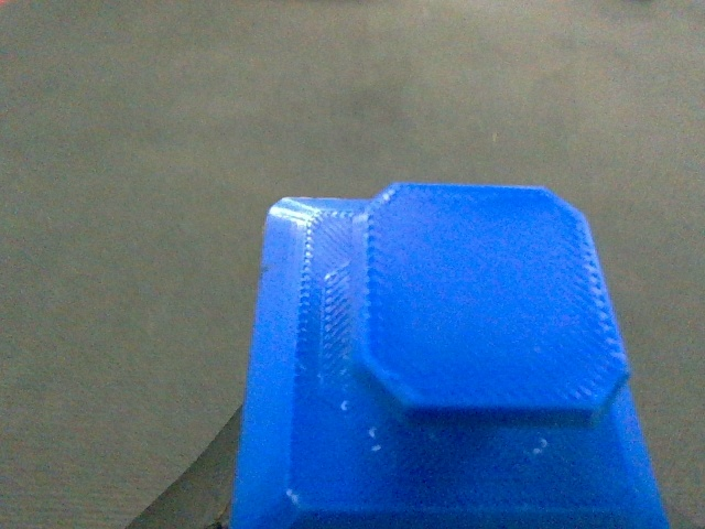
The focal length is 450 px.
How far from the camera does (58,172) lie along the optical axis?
0.368 metres

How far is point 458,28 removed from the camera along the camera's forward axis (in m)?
0.748

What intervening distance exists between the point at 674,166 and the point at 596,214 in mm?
152

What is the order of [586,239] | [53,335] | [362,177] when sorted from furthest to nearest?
[362,177]
[53,335]
[586,239]

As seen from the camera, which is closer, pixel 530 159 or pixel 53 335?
pixel 53 335

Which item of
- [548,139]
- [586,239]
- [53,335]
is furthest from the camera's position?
[548,139]

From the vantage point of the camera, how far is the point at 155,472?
208mm

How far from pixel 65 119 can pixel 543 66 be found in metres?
0.612

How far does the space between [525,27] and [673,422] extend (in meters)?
0.765

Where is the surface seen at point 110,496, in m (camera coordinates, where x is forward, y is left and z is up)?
(0.199, 0.113, -0.100)

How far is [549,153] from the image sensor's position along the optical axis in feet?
1.496

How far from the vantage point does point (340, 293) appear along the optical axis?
0.066m

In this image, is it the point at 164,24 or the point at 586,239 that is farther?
the point at 164,24

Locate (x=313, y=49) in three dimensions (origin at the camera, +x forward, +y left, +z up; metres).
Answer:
(0.617, 0.069, 0.316)

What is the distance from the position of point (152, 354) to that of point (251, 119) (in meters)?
0.292

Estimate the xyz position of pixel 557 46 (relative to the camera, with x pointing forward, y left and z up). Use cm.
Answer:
(71.7, -31.6, 37.2)

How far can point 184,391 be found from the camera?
23.6 cm

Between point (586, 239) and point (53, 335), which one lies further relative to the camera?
point (53, 335)

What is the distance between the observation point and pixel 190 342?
25.8cm

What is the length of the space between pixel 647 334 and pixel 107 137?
1.548 feet

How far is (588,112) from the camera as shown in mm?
539

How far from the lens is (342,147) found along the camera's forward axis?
1.419 ft

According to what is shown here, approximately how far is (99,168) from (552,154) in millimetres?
426
